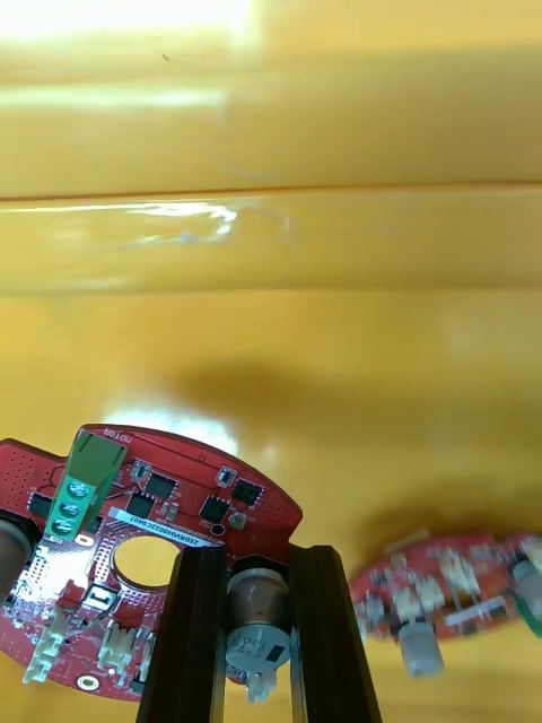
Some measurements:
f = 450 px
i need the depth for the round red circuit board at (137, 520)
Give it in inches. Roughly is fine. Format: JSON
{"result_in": 4}

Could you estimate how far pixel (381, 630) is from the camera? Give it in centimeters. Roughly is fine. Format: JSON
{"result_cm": 20}

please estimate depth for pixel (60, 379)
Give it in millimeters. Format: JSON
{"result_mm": 157}

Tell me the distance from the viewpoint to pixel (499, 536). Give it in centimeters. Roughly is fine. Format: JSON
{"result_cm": 17}

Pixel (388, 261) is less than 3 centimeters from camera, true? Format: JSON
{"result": false}

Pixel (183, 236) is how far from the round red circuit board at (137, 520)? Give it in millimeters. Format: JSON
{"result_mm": 68}

